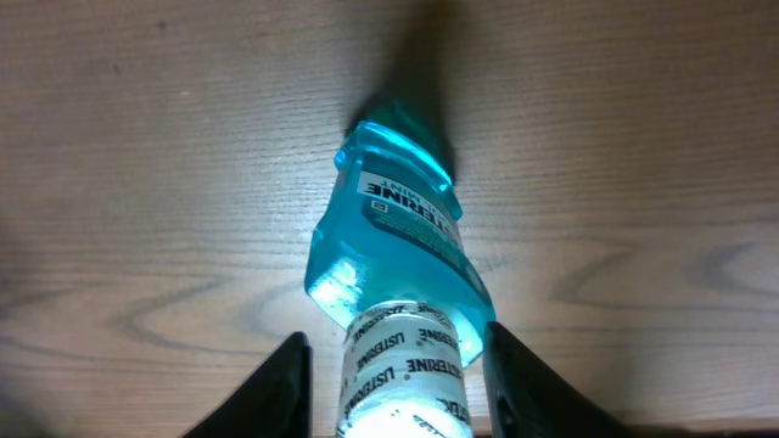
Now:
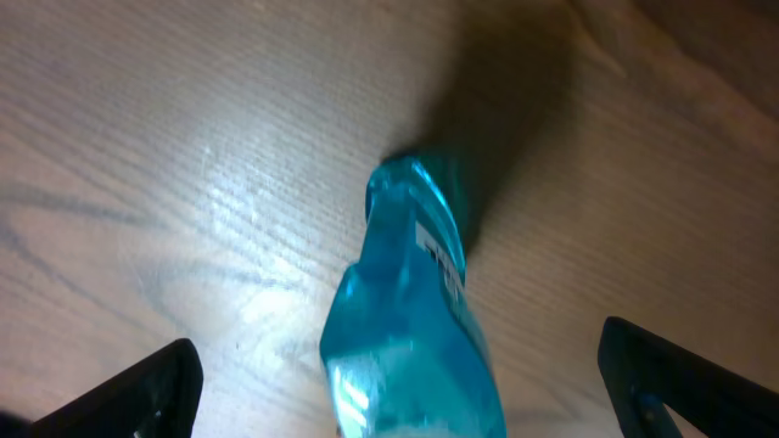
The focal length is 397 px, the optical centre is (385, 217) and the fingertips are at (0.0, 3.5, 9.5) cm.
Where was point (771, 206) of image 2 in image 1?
out of view
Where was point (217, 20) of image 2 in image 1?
[166, 121]
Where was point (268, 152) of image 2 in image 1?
[260, 187]
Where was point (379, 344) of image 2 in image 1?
[333, 262]
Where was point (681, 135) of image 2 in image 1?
out of view
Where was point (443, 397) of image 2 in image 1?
[389, 279]
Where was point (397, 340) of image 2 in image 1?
[341, 254]
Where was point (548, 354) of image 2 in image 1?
[573, 211]
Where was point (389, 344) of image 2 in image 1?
[339, 258]
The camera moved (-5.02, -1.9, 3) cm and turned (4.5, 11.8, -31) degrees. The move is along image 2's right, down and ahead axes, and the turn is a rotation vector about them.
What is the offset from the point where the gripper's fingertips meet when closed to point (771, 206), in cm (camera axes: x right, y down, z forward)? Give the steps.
Same point in image 1: out of view, so can't triangulate
Depth by eye ~ 19.9 cm
Right of the camera ~ 19.6 cm
Down from the camera ~ -0.6 cm
From the fingertips = (right, down, depth) - fingertips = (19.6, -0.6, 19.9) - (0.0, 3.5, 9.5) = (19.6, -4.1, 10.4) cm
Between the fingers? no
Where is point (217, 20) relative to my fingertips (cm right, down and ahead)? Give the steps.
Same point in image 1: (166, 121)
Lens distortion: small
Corrected for the turn = (166, 121) rotated by (-4.5, -11.8, 31) degrees = (143, 11)
Parallax in x = 143 - 217 = -74 px
Pixels from centre = 143 - 385 = -242 px
Depth = (focal length * move right - pixels from centre * move ahead) / parallax = (397 * (-5.02) - (-242) * 3) / (-74) = (-1992.94 - (-726)) / (-74) = -1266.94 / (-74) = 17.1 cm
Right of the camera ~ -7.3 cm
Down from the camera ~ -8.7 cm
From the fingertips = (right, down, depth) - fingertips = (-7.3, -8.7, 17.1) - (0.0, 3.5, 9.5) = (-7.3, -12.2, 7.6) cm
Between the fingers? no
